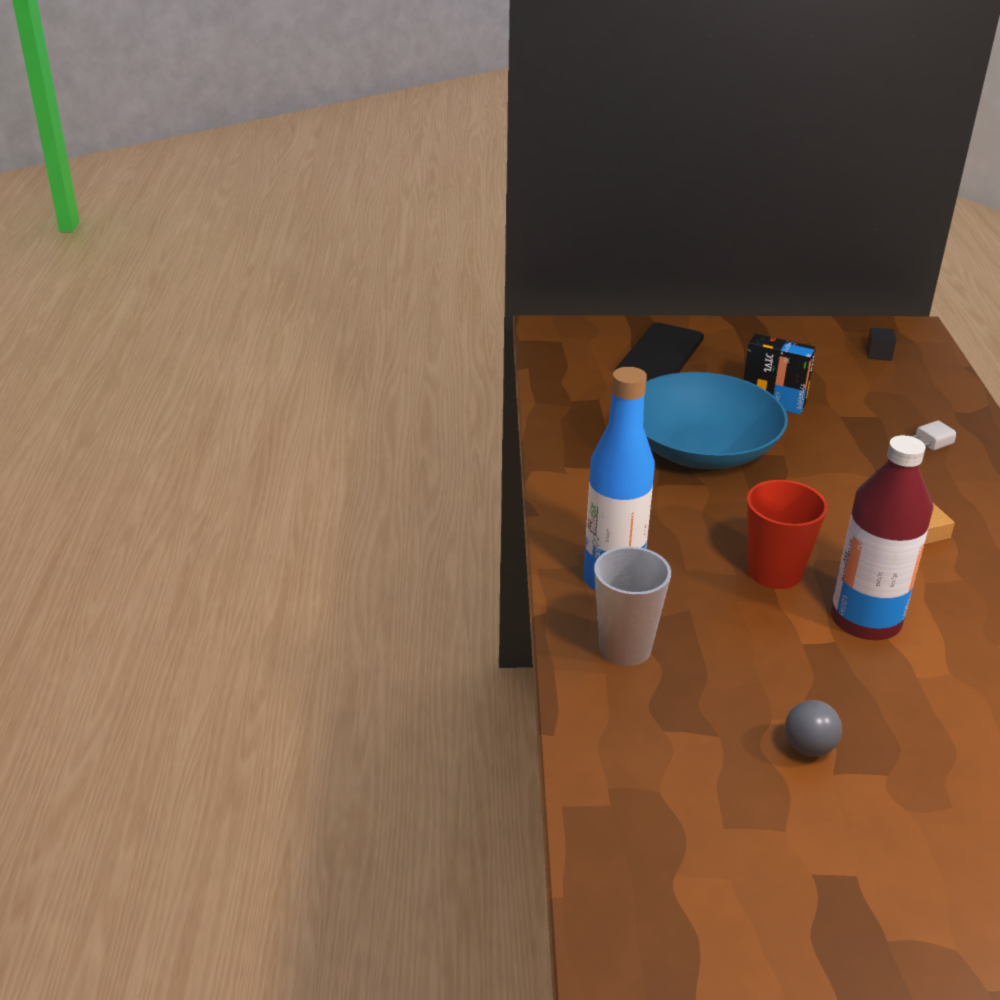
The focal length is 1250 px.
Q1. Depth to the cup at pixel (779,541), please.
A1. 119.4 centimeters

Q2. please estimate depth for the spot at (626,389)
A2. 110.8 centimeters

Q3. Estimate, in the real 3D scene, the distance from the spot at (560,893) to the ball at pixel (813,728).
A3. 25.4 centimeters

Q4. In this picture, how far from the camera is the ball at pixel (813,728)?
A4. 102.6 centimeters

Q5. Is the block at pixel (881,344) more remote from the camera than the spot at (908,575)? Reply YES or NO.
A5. YES

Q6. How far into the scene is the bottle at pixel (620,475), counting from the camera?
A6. 114.5 centimeters

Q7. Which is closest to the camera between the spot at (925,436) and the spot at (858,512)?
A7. The spot at (858,512)

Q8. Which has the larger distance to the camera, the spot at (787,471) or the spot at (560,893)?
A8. The spot at (787,471)

